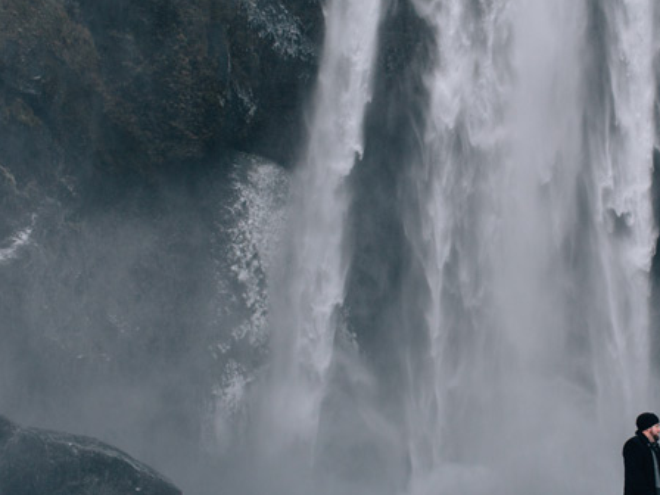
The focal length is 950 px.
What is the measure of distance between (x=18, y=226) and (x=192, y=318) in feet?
19.9

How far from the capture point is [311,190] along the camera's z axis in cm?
3429

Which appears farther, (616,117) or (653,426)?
(616,117)

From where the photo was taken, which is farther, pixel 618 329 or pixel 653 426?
pixel 618 329

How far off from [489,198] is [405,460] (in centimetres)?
907

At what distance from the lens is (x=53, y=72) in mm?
30954

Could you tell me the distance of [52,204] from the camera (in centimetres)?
3110

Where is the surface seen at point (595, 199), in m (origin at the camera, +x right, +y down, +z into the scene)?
(8.89, -1.58, 31.04)

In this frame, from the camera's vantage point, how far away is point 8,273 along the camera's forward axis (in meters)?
29.9

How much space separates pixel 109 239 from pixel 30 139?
396 centimetres

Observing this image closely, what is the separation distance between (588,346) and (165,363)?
45.1 feet

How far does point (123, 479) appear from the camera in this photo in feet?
78.1

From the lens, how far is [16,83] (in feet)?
100

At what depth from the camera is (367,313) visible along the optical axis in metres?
33.5

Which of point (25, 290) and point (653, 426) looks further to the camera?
point (25, 290)

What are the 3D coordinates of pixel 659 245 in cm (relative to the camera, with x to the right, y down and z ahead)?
(1109, -3, 3110)

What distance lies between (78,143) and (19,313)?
566 centimetres

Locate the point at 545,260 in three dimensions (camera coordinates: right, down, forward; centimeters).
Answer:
(726, 44, 3157)

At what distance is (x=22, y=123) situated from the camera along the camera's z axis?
101 feet

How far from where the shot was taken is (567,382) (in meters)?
31.0

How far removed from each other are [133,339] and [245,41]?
10.5 meters
